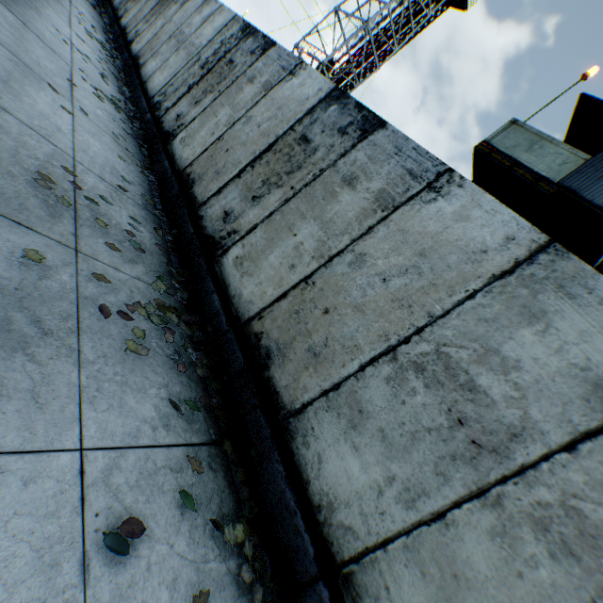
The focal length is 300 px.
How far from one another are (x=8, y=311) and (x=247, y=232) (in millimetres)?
2696

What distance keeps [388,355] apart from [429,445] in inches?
30.1

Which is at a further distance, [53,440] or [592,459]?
[592,459]

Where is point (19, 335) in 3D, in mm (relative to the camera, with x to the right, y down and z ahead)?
(-1834, 224, 1960)

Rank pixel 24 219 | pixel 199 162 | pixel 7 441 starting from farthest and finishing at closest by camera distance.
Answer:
pixel 199 162 > pixel 24 219 > pixel 7 441

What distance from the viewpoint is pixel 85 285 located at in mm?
2703

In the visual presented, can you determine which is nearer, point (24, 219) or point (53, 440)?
point (53, 440)

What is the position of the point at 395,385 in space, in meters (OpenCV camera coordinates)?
(0.81, 0.73, 2.62)

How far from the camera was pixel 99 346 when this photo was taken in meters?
2.43

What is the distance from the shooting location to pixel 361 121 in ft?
13.1

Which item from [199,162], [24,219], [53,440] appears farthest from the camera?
[199,162]

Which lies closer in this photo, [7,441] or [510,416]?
[7,441]

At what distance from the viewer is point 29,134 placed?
11.2 ft

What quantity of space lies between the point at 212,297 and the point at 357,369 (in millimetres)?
2172

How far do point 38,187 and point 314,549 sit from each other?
13.6 feet

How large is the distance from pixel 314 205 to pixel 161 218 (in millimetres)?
2722

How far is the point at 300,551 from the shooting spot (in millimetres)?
2451

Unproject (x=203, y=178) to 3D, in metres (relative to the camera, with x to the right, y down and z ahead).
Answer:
(-1.70, -2.12, 5.20)

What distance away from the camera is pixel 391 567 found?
7.18 feet

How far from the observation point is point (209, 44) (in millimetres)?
7211

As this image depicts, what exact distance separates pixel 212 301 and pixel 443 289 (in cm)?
274

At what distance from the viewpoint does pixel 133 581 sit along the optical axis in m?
1.67

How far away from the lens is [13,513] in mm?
1438
